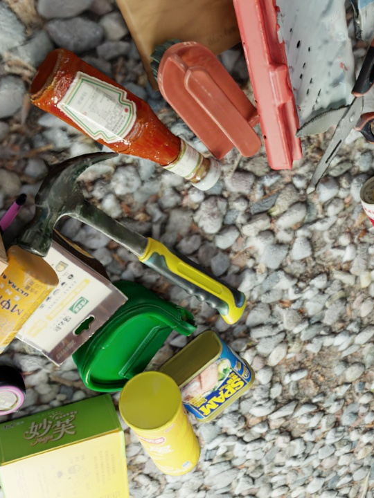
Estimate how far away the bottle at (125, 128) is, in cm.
60.6
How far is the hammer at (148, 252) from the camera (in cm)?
69.3
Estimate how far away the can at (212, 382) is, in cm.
83.1
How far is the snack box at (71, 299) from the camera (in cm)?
67.8
